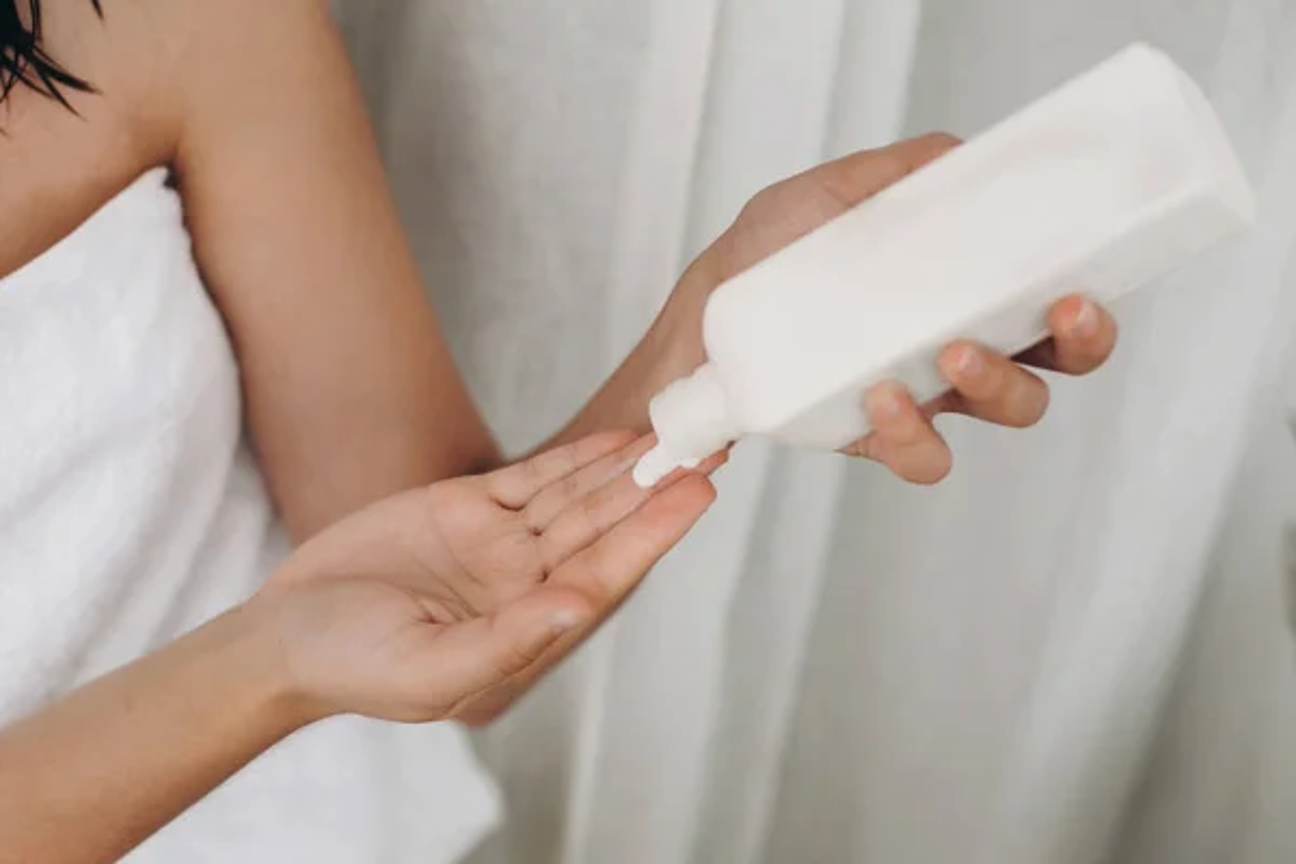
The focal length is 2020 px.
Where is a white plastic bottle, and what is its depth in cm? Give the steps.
Location: (960, 262)
Endpoints: (636, 469), (1215, 119)
Size in pixels = √((1215 − 636)² + (469 − 119)²) = 677 px
Real size ≈ 22.5 cm
Distance = focal length × real size / size in pixels = 2020 × 22.5 / 677 = 67.1 cm
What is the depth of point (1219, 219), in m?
0.65
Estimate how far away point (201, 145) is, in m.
0.97
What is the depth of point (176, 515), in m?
1.00
